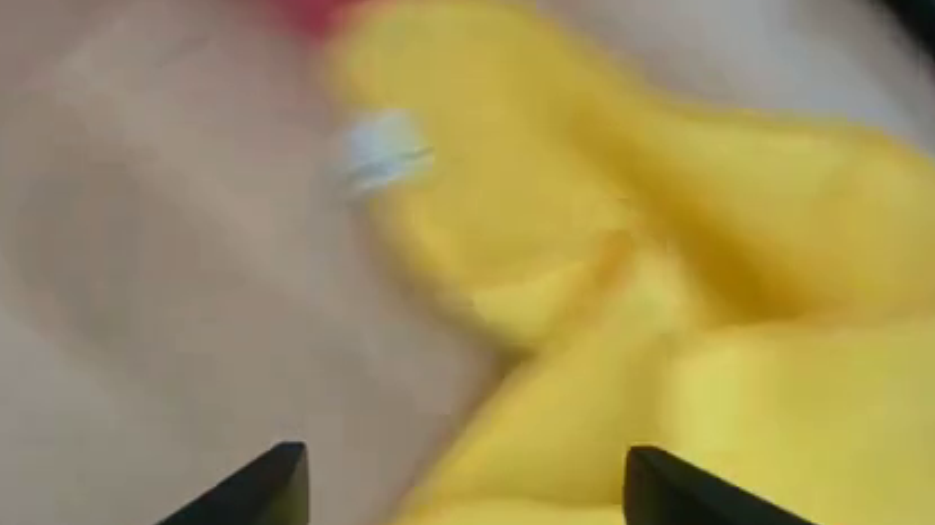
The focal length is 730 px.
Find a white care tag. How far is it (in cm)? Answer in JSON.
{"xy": [386, 149], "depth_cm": 21.0}
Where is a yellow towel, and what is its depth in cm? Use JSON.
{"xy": [778, 307], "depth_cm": 20.5}
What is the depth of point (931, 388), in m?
0.182
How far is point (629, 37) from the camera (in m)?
0.250
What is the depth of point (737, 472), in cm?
18.7
